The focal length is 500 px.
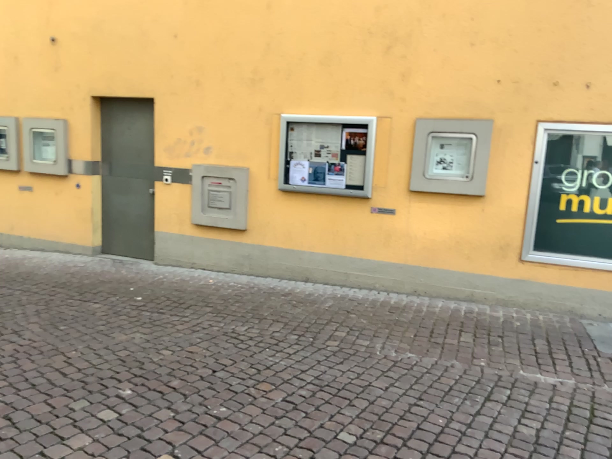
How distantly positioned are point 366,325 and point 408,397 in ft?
4.48

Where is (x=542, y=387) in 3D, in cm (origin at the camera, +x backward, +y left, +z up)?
(-331, -159, -103)

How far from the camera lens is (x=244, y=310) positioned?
487 centimetres

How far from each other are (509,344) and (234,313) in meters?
2.41

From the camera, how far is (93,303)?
4.91 metres

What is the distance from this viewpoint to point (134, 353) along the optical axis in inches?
141

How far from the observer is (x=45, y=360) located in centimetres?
334

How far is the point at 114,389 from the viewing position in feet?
9.77

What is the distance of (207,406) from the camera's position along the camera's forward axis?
2848 millimetres

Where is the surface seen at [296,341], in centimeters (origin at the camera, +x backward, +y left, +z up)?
(-399, 4, -89)

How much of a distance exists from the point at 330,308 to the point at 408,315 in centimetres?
77

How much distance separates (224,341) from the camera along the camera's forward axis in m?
3.93

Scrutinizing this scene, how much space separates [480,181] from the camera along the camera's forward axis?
4.95 m

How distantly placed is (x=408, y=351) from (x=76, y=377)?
7.64 ft

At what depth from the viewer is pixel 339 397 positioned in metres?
3.06

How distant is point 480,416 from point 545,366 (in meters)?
1.05

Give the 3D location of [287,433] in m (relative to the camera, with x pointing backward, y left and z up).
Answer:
(-2.62, 0.07, -1.06)
